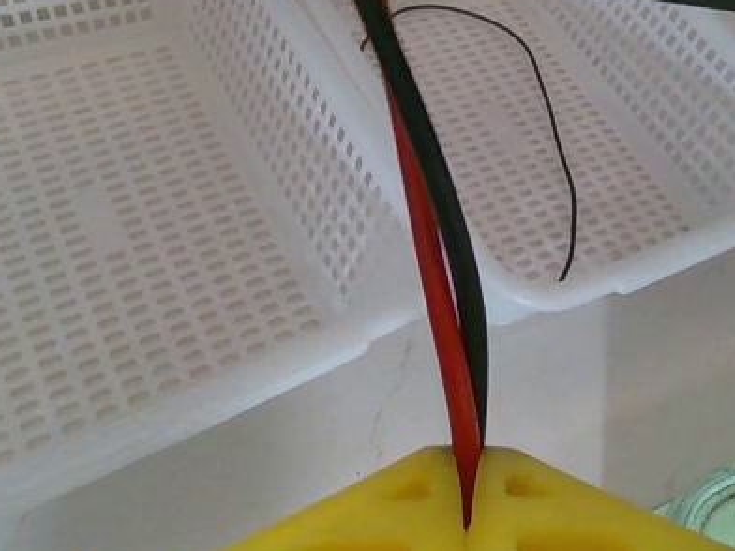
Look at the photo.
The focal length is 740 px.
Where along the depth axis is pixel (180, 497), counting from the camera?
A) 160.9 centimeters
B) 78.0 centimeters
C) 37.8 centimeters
C)
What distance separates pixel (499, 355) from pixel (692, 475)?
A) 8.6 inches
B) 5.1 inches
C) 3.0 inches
B)
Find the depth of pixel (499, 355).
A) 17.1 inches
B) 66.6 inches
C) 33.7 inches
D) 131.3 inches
A)
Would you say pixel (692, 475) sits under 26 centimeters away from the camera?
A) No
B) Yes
A)
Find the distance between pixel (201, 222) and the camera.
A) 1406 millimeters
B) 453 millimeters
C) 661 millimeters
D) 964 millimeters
B)
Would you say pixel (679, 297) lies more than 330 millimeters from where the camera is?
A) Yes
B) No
A)
